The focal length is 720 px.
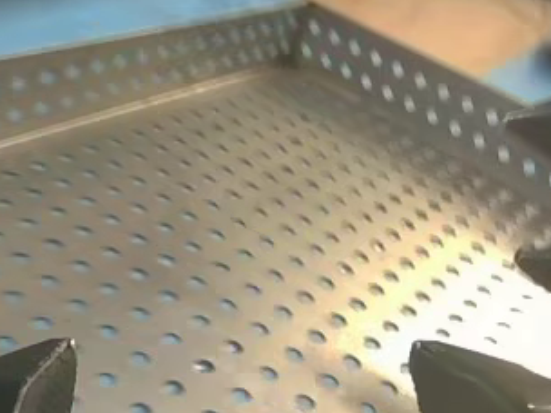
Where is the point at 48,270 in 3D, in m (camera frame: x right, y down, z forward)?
(-0.076, 0.021, 0.230)

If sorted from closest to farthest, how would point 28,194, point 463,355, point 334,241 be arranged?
point 463,355
point 28,194
point 334,241

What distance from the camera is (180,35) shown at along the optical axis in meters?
0.364

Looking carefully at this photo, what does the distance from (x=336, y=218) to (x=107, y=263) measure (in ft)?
0.381

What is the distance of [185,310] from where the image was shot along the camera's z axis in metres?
0.237

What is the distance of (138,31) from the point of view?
0.340 meters

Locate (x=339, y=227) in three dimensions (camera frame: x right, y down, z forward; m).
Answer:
(0.027, 0.010, 0.318)

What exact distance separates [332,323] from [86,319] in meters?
0.089

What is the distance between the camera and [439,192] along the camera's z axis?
1.238 feet

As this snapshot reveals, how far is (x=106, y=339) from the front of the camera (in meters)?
0.212

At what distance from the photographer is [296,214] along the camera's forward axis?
0.315 metres

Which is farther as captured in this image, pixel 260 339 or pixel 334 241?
pixel 334 241

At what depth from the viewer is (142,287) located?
0.785 ft

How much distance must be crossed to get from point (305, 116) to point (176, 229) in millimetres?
154

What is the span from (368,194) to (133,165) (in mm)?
114

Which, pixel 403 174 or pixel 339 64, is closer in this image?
pixel 403 174

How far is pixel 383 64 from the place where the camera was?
441 mm

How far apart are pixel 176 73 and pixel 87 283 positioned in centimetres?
17.0

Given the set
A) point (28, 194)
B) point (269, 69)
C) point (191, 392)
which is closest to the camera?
point (191, 392)

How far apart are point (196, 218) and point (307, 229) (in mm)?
49

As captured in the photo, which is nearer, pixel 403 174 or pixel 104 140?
pixel 104 140

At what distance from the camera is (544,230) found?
374 millimetres

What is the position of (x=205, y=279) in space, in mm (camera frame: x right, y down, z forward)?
(-25, 26, 255)
